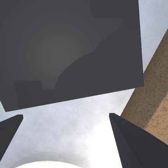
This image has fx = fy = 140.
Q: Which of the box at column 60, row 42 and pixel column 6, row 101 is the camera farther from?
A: I think pixel column 6, row 101.
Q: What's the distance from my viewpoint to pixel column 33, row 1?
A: The depth is 11.5 cm.
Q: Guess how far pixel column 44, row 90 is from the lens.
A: Roughly 14.0 cm.
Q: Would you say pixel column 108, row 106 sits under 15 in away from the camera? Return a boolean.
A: true
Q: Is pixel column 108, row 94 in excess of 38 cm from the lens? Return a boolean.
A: false
